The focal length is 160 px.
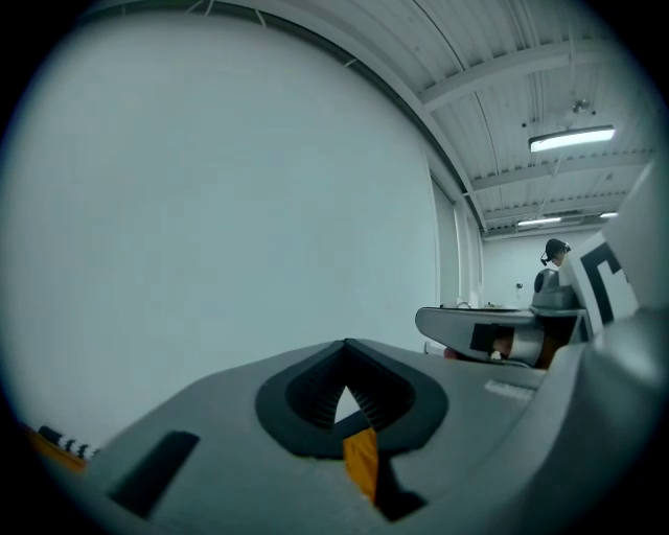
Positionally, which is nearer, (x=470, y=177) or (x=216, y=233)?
(x=216, y=233)

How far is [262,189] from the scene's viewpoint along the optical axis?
38.4 centimetres

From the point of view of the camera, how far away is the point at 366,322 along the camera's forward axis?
0.595 metres

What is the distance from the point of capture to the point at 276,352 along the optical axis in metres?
0.386

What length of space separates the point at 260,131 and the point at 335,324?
0.669 metres

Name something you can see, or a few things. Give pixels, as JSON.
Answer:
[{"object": "person", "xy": [557, 252]}]

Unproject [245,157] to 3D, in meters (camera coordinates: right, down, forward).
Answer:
(-0.265, -0.304, 0.349)

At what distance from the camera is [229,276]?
331 millimetres

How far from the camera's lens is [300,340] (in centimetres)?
43.0

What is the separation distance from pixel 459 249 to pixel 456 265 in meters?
0.383

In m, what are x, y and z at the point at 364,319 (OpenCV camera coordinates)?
(0.092, 0.205, 0.587)

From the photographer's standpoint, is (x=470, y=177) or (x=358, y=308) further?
(x=470, y=177)

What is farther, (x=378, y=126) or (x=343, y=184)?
(x=378, y=126)

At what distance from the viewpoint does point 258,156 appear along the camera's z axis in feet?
1.223

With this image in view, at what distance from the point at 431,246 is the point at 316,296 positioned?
93.5 cm

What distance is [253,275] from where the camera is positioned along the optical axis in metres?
0.366

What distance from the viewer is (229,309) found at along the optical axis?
1.071 feet

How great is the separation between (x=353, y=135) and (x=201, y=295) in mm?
843
